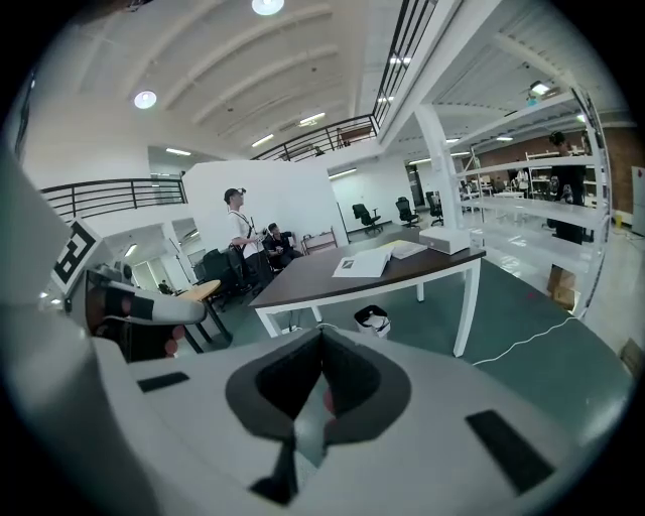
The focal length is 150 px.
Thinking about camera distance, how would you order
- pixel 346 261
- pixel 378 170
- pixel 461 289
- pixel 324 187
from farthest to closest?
pixel 378 170 → pixel 324 187 → pixel 461 289 → pixel 346 261

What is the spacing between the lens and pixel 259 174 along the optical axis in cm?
303.0

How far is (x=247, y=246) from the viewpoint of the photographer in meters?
1.96

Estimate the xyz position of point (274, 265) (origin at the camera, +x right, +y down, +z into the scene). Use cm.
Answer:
(-96.8, 22.8, 302.8)

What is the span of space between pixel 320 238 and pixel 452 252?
9.013ft

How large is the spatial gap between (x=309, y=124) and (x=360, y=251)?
520.9 centimetres

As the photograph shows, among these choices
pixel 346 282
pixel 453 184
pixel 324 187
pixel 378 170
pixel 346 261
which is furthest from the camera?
pixel 378 170

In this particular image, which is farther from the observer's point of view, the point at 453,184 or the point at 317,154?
the point at 317,154

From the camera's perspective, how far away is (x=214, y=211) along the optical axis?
3293mm

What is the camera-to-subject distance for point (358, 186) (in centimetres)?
523.3

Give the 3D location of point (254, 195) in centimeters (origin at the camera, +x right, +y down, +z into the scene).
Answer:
(-151.9, -134.6, 313.2)

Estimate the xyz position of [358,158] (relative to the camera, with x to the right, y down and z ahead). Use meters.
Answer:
(1.136, -2.981, 4.188)

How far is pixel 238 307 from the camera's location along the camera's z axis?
261.0 cm

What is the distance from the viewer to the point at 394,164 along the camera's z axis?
15.672 feet

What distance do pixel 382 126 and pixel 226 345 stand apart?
556.1cm

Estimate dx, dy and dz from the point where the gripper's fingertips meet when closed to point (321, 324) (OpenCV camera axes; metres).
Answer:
(0.010, 0.707, 1.460)

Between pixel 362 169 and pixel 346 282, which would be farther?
pixel 362 169

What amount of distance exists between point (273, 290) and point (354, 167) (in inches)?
218.03

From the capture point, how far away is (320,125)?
4.08m

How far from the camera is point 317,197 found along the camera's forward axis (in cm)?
311.7

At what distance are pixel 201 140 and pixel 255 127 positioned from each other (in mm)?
1913

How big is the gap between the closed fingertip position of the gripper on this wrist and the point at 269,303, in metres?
0.71

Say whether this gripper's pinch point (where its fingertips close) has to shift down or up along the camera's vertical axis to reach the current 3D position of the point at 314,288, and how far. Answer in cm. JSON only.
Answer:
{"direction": "down", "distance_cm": 11.7}

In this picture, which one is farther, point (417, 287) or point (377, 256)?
point (417, 287)

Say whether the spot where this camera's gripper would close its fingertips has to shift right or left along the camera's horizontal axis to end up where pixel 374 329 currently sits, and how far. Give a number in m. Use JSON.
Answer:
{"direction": "right", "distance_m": 0.387}

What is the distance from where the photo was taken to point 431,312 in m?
1.17

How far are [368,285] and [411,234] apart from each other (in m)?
0.73
